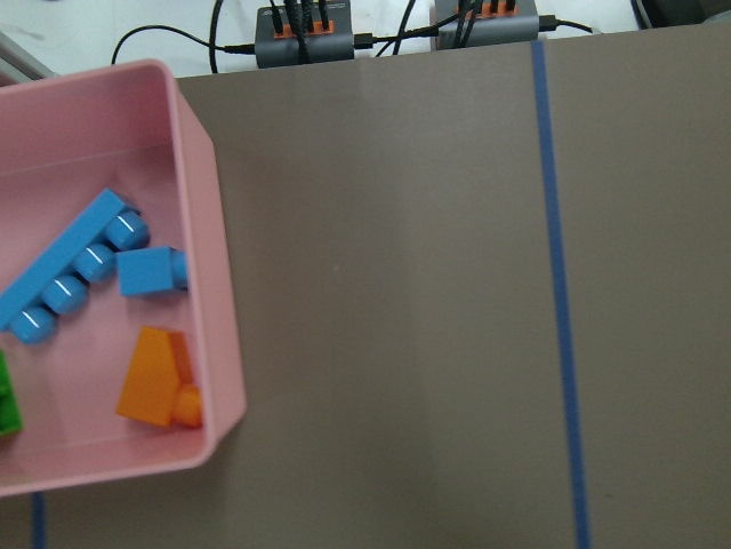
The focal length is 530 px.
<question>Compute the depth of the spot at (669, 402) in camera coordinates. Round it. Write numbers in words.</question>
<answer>thirty-eight centimetres</answer>
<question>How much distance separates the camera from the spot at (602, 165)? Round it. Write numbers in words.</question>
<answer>forty centimetres</answer>
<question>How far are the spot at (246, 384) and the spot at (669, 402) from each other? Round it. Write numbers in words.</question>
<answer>thirty-one centimetres</answer>
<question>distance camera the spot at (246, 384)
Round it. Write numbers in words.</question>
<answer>thirty-nine centimetres</answer>
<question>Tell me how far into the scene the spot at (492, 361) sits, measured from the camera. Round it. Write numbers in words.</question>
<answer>thirty-nine centimetres</answer>
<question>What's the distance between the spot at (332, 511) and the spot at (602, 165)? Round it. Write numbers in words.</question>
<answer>thirty-three centimetres</answer>
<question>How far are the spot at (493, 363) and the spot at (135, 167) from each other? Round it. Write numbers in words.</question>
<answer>thirty-one centimetres</answer>
